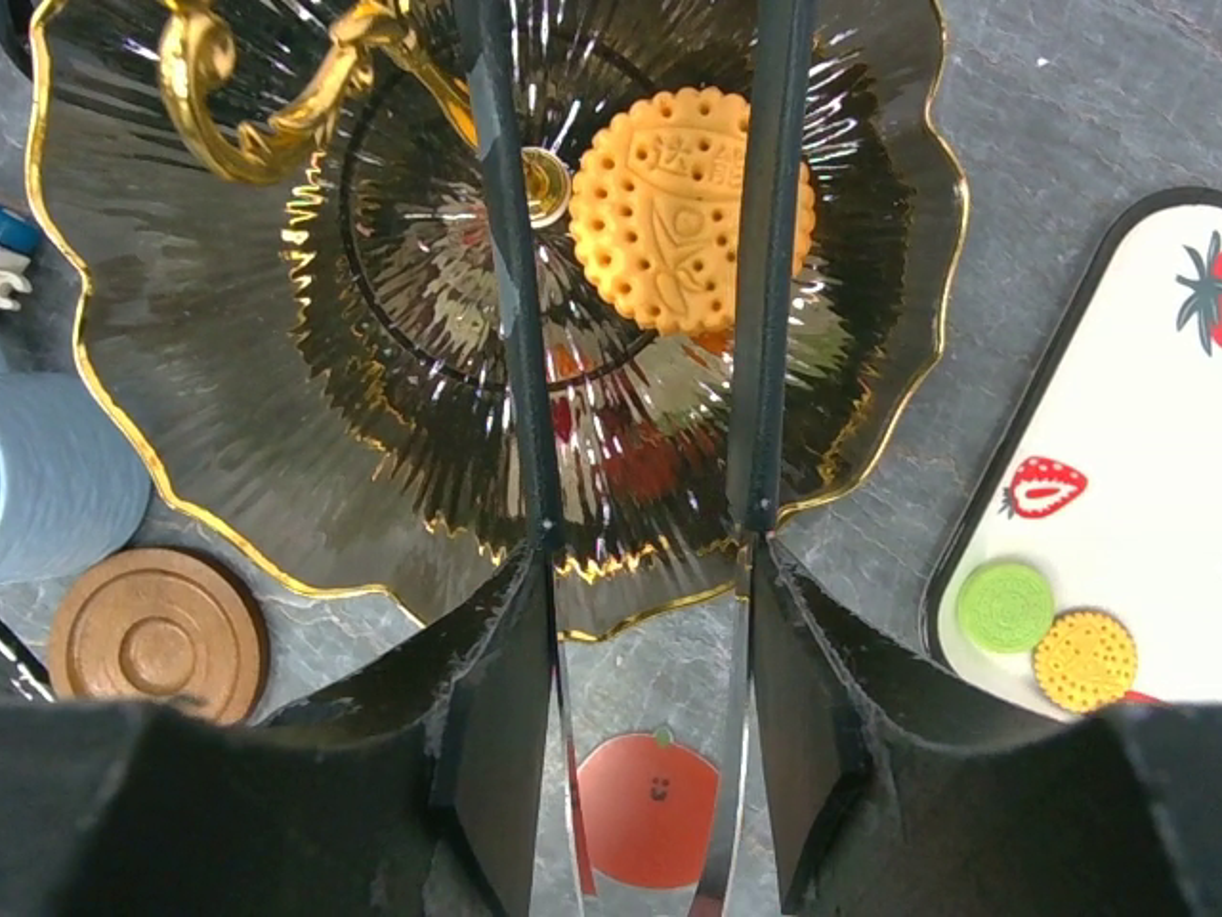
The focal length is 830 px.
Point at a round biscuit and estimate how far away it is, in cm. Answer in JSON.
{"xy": [669, 203], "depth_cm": 16.0}
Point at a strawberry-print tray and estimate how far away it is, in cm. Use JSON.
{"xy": [1196, 421], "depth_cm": 39.6}
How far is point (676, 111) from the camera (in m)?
0.158
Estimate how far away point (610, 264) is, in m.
0.164
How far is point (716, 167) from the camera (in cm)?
15.8
